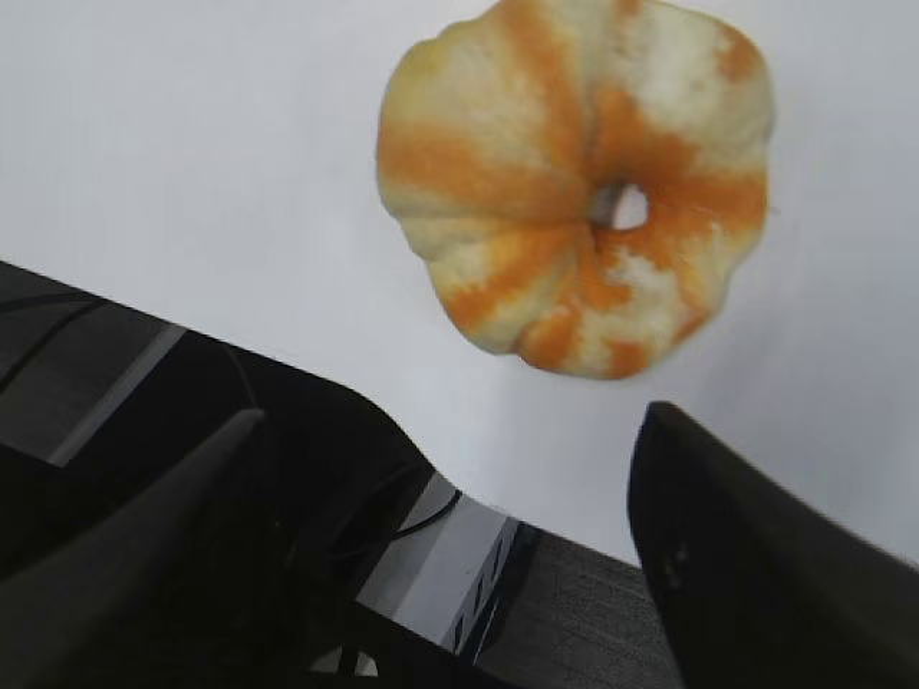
Q1. Tell me the sideways distance I'd have to cover to line up with the croissant. Tell me briefly.
A1. About 0.026 metres right.

Q2. Along the gripper's pointing direction, how far is the fingertip plane from the croissant? Tell me briefly.
A2. Around 0.057 metres forward.

